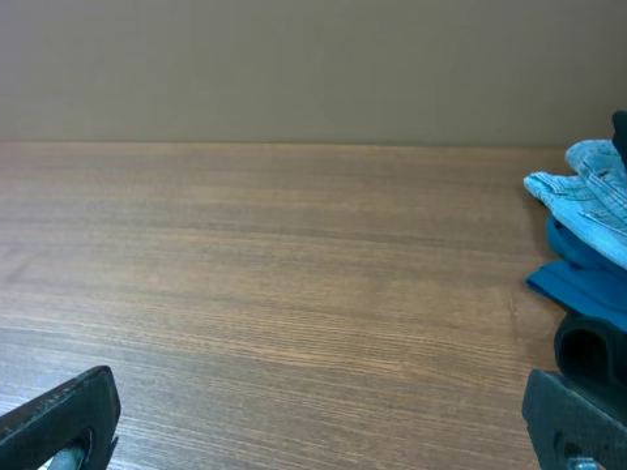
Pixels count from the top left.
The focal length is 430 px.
To slide the fabric at (583,281) to the horizontal centre of the photo, which way should it move, right or left?
=> Left
For someone facing the lens head-on, which arm, right or left, would have to reach across their body to touch the black cloth at (614,363)?
=> Right
If the black cloth at (614,363) were pushed to the left in the image, would it end up nearer the photo's centre?
=> Yes
